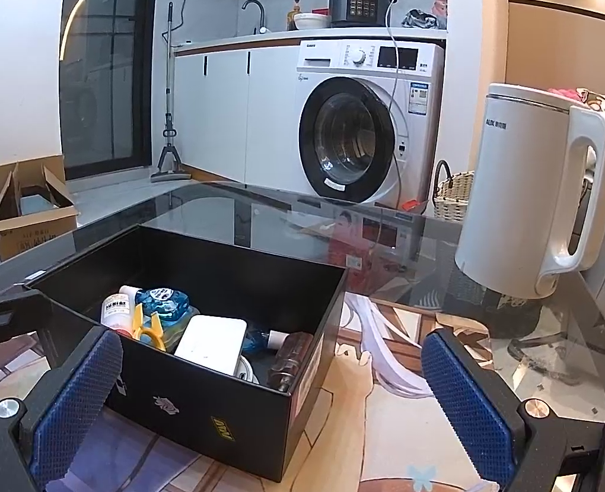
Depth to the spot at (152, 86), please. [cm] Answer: 207.5 centimetres
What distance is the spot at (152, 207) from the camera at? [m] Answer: 0.571 metres
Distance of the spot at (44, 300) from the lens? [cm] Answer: 13.1 centimetres
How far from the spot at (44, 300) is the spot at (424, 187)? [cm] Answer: 125.5 centimetres
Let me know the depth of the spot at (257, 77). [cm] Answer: 166.9 centimetres
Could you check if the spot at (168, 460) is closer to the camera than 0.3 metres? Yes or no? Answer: Yes
